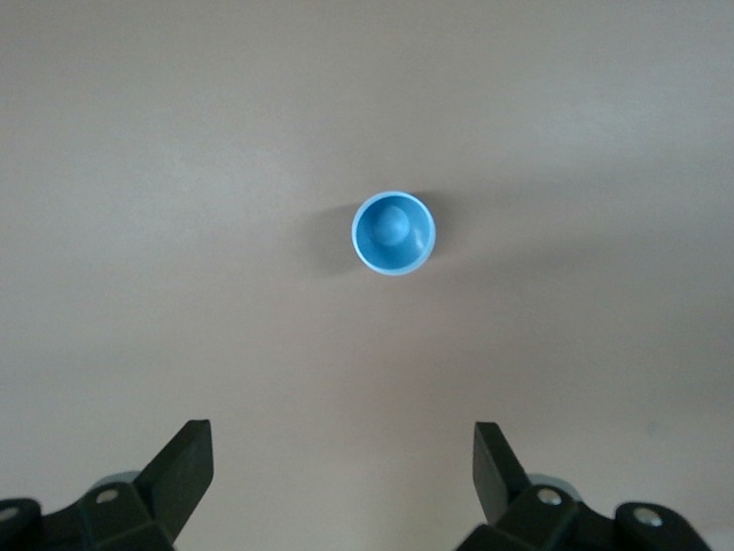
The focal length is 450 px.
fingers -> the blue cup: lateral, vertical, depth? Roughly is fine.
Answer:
Travel 36 mm right, 93 mm up and 355 mm forward.
